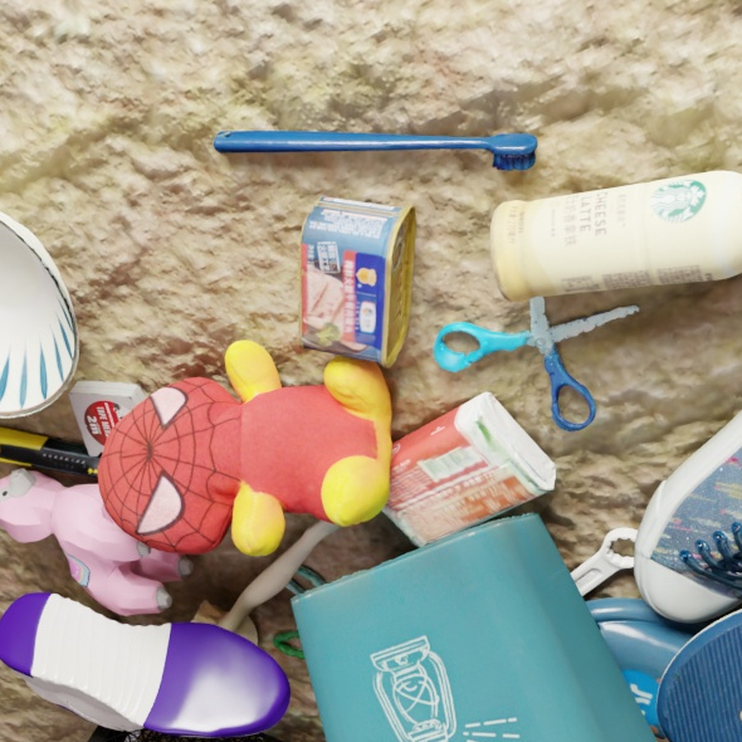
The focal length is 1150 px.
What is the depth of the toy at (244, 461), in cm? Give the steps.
Opposite edges: (101, 452), (392, 450)
Physical size parallel to the image plane ≈ 19.7 cm
Size in pixels = sqrt((392 - 101)^2 + (452 - 450)^2) = 291 px
Depth = focal length * physical size / size in pixels = 1150 * 19.7 / 291 = 77.9 cm
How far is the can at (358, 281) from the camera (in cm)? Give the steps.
Opposite edges: (359, 201), (360, 359)
Physical size parallel to the image plane ≈ 9.6 cm
Size in pixels = sqrt((360 - 359)^2 + (359 - 201)^2) = 158 px
Depth = focal length * physical size / size in pixels = 1150 * 9.6 / 158 = 69.9 cm
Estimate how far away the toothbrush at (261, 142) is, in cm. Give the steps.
Opposite edges: (214, 148), (534, 152)
Physical size parallel to the image plane ≈ 18.5 cm
Size in pixels = sqrt((534 - 214)^2 + (152 - 148)^2) = 320 px
Depth = focal length * physical size / size in pixels = 1150 * 18.5 / 320 = 66.5 cm
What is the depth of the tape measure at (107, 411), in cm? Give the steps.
Opposite edges: (68, 396), (146, 396)
Physical size parallel to the image plane ≈ 5.9 cm
Size in pixels = 146 - 68 = 78 px
Depth = focal length * physical size / size in pixels = 1150 * 5.9 / 78 = 87.0 cm
